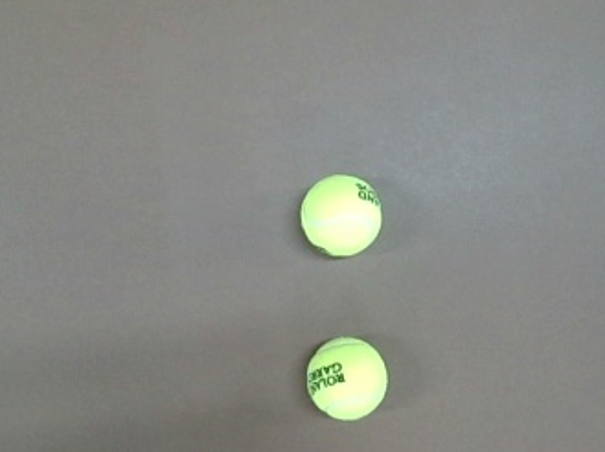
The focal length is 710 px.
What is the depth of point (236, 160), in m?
0.629
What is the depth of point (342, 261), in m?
0.633
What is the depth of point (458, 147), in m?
0.633
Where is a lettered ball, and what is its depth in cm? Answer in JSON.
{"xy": [348, 375], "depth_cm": 57.3}
